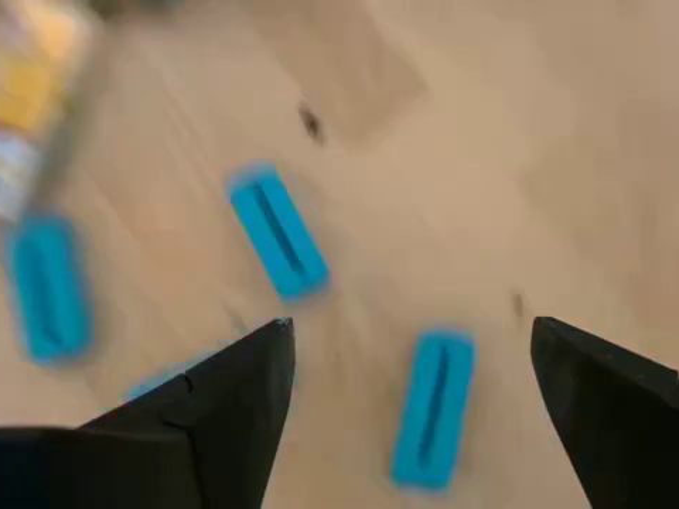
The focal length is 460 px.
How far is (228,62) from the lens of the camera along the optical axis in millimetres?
208

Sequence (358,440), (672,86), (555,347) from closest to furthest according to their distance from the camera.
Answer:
(555,347) → (358,440) → (672,86)

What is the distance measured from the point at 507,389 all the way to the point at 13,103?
231 mm

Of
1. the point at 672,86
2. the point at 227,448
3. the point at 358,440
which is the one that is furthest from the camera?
the point at 672,86

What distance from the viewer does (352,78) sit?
8.04 inches

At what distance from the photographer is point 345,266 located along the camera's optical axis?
0.188m

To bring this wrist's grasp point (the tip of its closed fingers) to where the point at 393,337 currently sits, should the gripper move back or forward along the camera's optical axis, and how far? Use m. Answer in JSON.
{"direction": "forward", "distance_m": 0.074}

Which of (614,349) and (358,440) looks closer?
(614,349)

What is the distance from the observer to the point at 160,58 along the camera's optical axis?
0.690 feet

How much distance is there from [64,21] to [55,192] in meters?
0.073

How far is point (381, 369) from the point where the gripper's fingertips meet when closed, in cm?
7.7

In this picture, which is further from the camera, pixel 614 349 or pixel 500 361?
pixel 500 361

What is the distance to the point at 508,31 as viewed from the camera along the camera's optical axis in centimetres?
20.5

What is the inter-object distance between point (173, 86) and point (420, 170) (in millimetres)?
116

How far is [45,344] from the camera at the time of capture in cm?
17.7

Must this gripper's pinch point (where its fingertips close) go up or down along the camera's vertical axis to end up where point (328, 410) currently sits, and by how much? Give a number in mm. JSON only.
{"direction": "down", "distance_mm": 42}

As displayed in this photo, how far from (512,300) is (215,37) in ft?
0.576

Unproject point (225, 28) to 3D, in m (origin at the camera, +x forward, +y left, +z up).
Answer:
(0.212, 0.051, 0.103)

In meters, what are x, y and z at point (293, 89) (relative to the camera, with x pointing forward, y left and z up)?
(0.204, 0.020, 0.073)

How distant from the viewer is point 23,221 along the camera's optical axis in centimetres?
19.8

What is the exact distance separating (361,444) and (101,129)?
0.566 feet

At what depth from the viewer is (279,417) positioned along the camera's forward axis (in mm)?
94

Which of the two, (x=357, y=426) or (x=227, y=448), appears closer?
(x=227, y=448)

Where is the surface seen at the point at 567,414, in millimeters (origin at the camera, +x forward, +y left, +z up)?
(87, -46, -32)

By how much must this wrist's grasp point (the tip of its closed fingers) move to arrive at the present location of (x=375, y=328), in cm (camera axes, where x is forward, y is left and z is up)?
(7.5, 0.4, -1.1)

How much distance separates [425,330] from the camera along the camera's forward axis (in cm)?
18.2

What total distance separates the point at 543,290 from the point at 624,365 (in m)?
0.114
